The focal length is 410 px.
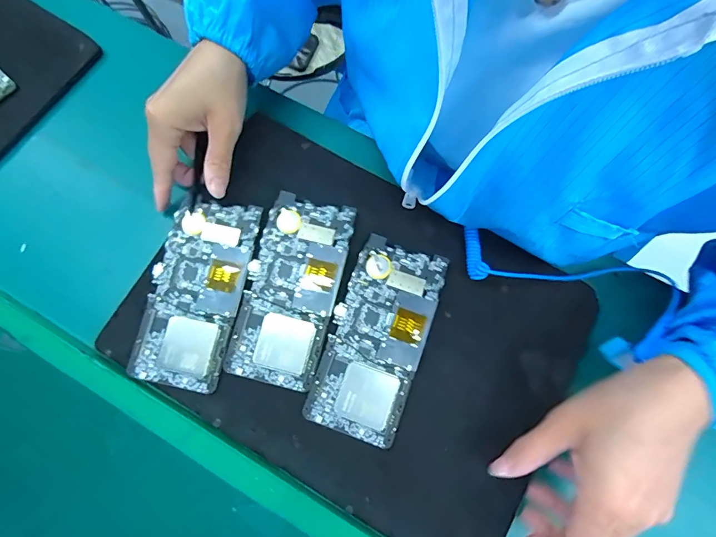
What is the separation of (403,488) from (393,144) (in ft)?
0.823

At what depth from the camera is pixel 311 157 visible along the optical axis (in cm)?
37.1

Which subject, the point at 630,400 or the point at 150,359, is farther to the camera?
the point at 150,359

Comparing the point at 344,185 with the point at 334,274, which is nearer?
the point at 334,274

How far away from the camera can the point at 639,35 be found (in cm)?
16.1

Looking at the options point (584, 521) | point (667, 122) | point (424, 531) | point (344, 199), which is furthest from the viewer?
point (344, 199)

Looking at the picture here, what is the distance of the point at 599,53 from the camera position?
17.1 centimetres

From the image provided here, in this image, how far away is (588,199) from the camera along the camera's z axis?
0.815 feet

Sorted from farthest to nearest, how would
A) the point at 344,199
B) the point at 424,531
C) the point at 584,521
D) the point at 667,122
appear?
1. the point at 344,199
2. the point at 424,531
3. the point at 584,521
4. the point at 667,122

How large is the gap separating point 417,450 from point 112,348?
0.835 ft

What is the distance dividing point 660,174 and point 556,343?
0.157 m

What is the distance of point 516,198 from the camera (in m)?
0.269

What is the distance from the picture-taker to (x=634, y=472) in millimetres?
228

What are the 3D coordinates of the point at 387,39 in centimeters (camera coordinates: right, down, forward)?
(2.0, -15.2, 26.9)

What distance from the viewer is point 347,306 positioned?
332 mm

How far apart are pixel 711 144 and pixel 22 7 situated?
0.601 m

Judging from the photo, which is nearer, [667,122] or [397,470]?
[667,122]

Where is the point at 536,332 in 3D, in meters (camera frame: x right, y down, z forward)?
(0.145, 0.052, 0.331)

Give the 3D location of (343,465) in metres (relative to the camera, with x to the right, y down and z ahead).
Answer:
(-0.011, 0.150, 0.310)

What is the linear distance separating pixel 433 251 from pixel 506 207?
0.273 feet

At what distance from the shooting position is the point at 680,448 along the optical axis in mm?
238

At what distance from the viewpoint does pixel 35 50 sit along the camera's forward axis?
0.397 m

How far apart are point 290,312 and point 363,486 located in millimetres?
143
